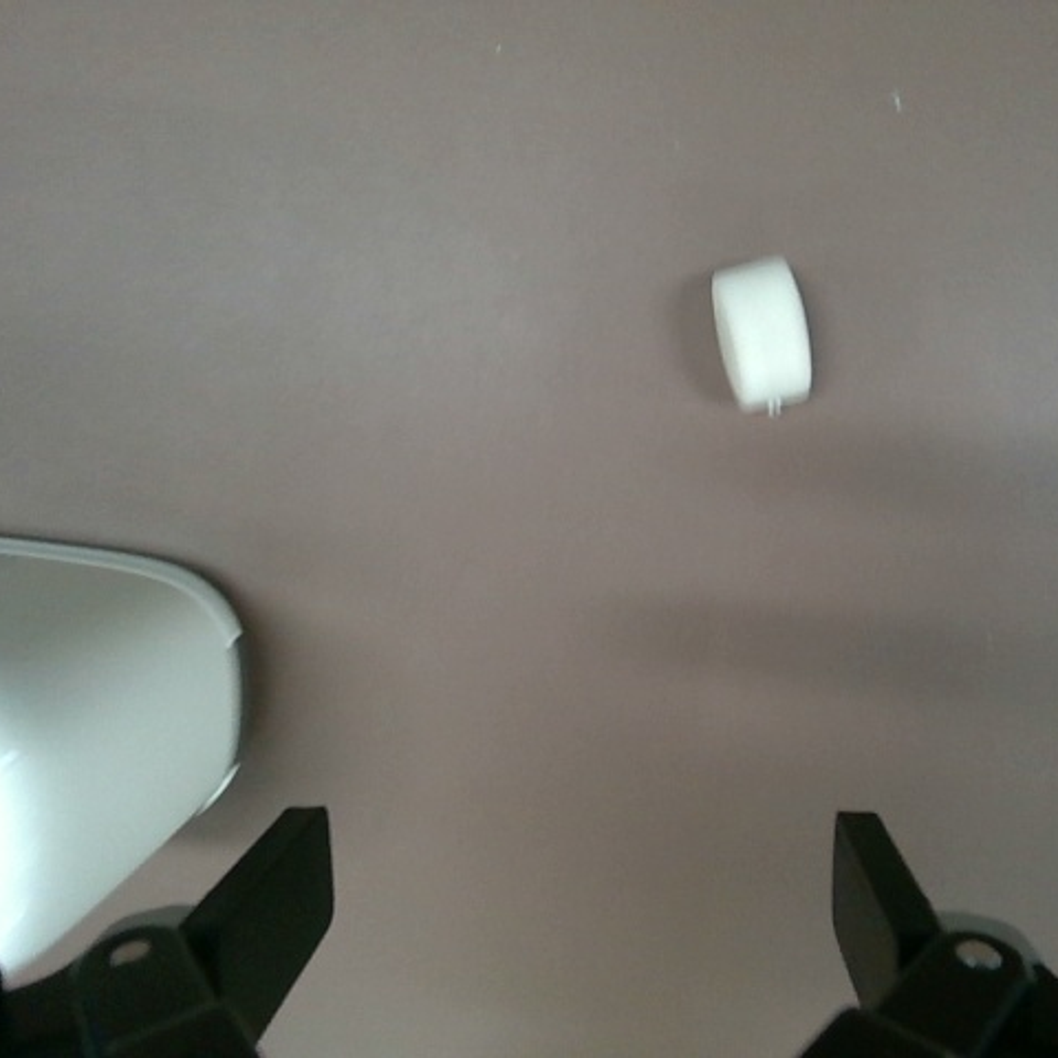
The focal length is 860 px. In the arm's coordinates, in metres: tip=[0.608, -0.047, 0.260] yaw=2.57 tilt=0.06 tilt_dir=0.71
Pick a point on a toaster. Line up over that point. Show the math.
Toaster: pixel (58, 728)
Where the gripper would land: (624, 584)
Error right in the image ≈ -0.196 m
Error up in the image ≈ -0.019 m
Image right, in the arm's axes = (cos(yaw), sin(yaw)) = (cos(2.57), sin(2.57)) = (-0.841, 0.541)
Image up, in the arm's axes = (-sin(yaw), cos(yaw)) = (-0.541, -0.841)
Move = error right × image right + error up × image up = -0.196 × (-0.841, 0.541) + (-0.019) × (-0.541, -0.841) = (0.175, -0.090) m
Goal = tip + move = (0.608, -0.047) + (0.175, -0.090) = (0.783, -0.137) m
Distance to move = √(0.175² + (-0.090)²) = 0.197 m
Already lined up (within 0.02 m)? 0.197 ≥ 0.02, so no
